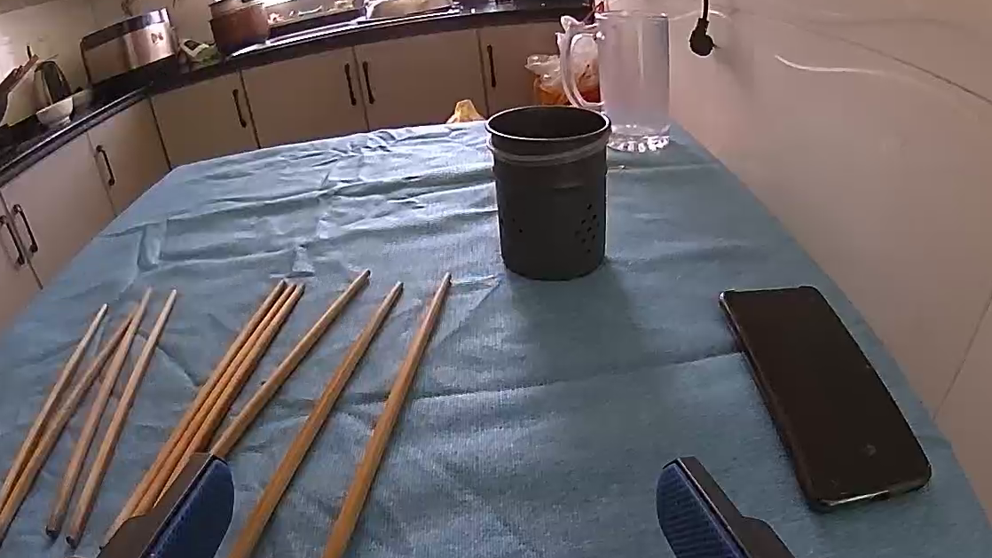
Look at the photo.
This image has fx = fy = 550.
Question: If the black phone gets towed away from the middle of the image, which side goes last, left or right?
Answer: Left.

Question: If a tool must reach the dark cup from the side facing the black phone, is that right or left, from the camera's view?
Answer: Right.

